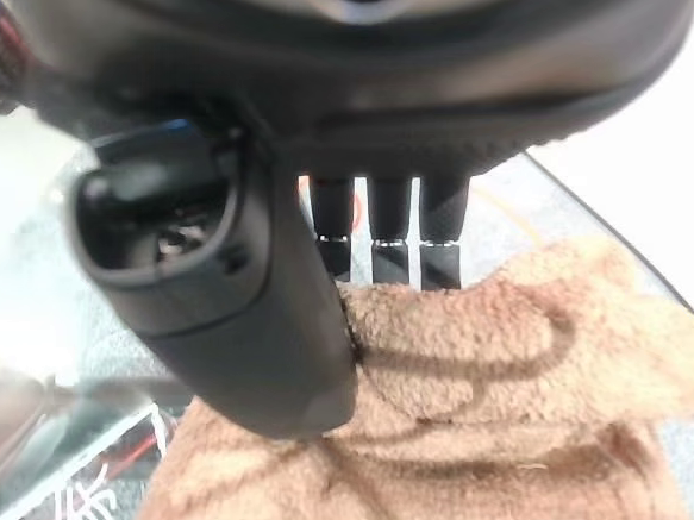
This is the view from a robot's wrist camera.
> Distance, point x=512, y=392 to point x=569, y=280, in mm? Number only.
31
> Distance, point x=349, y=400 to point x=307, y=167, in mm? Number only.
54
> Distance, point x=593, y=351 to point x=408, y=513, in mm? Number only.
59
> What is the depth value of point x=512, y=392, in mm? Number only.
77
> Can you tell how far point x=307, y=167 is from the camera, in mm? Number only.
66
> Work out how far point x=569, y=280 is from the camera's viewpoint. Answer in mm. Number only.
86
